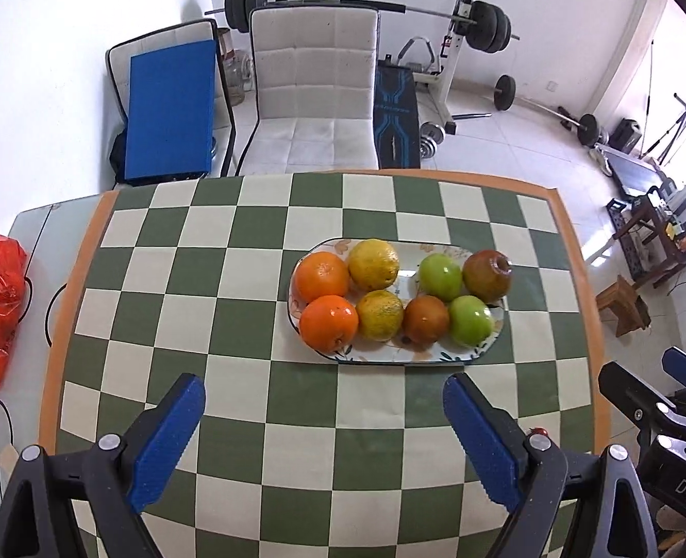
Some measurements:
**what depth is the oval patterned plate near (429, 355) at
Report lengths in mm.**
350 millimeters

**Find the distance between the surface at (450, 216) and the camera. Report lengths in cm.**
47 centimeters

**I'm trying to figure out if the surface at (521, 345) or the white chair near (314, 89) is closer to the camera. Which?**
the surface at (521, 345)

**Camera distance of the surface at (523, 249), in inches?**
18 inches

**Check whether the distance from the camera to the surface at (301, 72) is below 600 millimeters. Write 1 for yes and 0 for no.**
0

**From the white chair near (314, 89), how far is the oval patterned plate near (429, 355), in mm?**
929 millimeters

